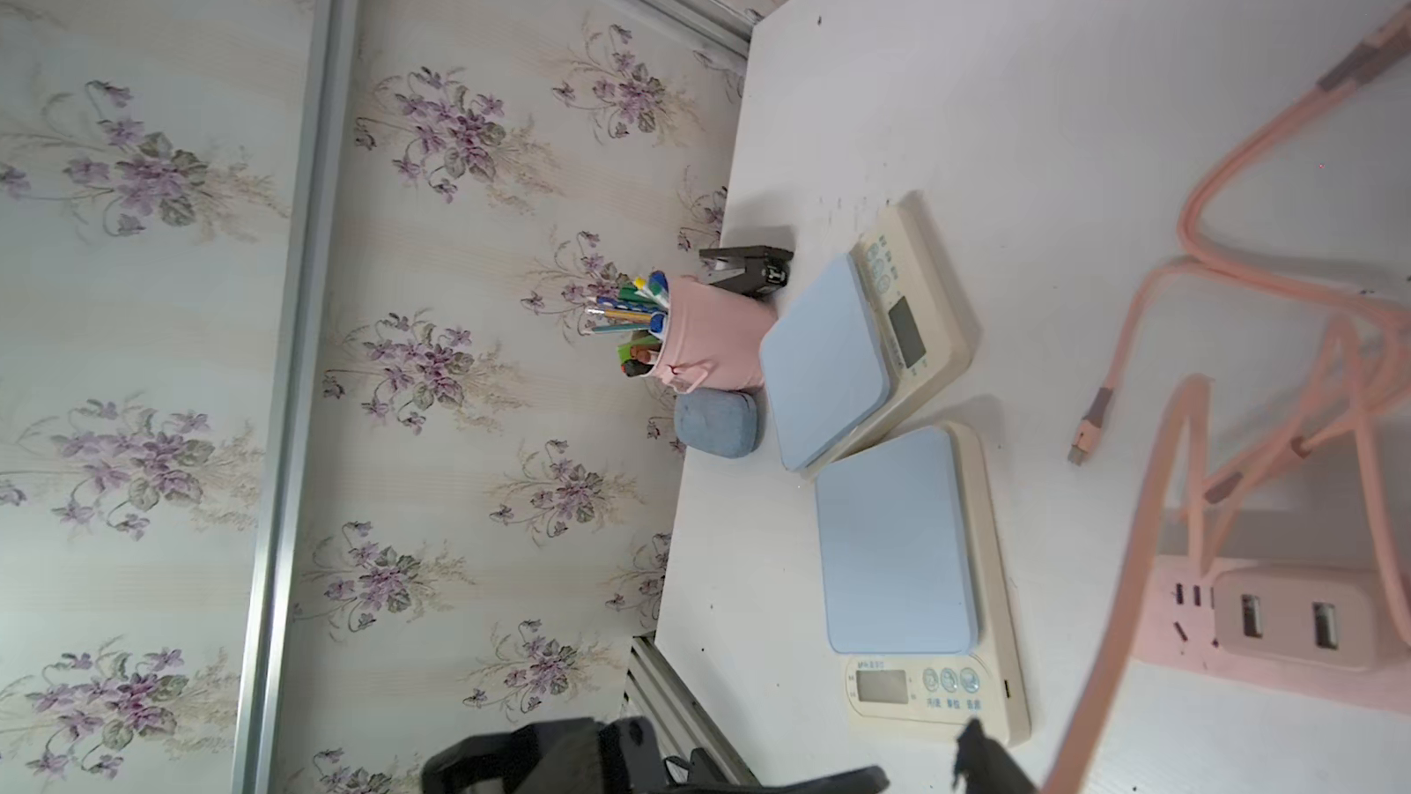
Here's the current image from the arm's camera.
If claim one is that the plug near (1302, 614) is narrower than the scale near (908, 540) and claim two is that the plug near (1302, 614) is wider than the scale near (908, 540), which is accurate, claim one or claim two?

Claim one.

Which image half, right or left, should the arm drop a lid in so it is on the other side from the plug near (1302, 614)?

Left.

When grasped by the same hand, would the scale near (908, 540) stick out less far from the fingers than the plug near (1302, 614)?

No.

